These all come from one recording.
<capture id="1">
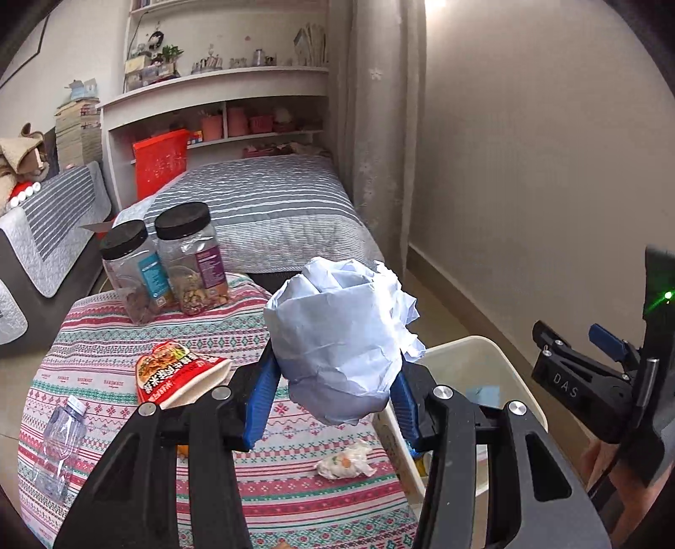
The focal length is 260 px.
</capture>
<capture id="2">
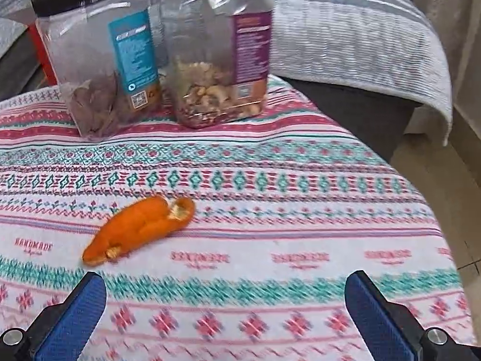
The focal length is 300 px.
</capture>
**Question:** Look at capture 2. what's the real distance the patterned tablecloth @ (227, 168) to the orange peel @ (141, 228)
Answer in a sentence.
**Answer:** The distance from the patterned tablecloth @ (227, 168) to the orange peel @ (141, 228) is 87 mm.

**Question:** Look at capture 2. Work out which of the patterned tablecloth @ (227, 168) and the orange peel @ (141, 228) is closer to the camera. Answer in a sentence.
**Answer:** Of the patterned tablecloth @ (227, 168) and the orange peel @ (141, 228), the camera is closer to the orange peel.

